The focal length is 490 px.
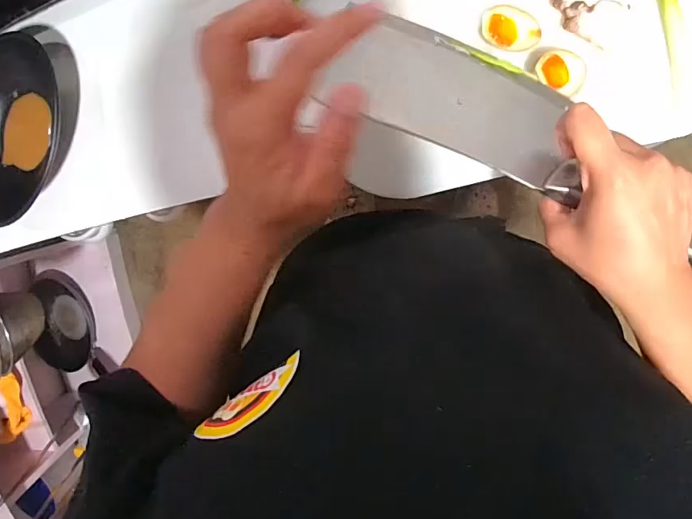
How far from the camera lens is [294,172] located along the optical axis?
0.21m

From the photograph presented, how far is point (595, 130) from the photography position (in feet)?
0.74

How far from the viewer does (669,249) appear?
224 millimetres

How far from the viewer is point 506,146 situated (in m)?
0.28

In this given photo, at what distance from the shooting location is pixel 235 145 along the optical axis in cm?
21.4

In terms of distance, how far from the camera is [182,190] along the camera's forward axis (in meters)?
0.40

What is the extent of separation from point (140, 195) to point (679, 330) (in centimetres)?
42.0

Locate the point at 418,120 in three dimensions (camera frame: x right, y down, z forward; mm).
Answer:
(41, -81, 279)

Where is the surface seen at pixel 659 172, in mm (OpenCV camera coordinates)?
(161, -46, 216)

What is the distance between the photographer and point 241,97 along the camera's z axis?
0.653ft

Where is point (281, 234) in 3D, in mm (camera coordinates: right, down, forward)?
(-34, -13, 256)

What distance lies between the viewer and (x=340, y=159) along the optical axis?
214 millimetres

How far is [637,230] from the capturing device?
0.22 meters
